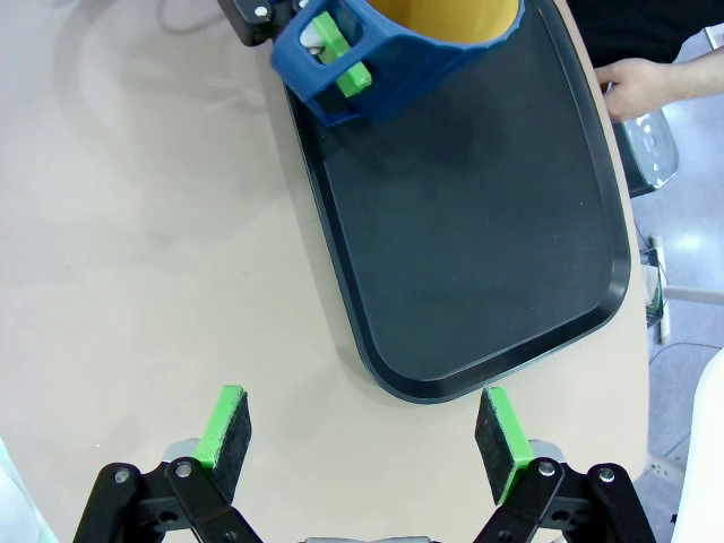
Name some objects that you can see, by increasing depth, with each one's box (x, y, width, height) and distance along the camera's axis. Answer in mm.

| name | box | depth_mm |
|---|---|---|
| black tray | [290, 0, 340, 403] | 292 |
| clear plastic container | [614, 110, 65, 87] | 892 |

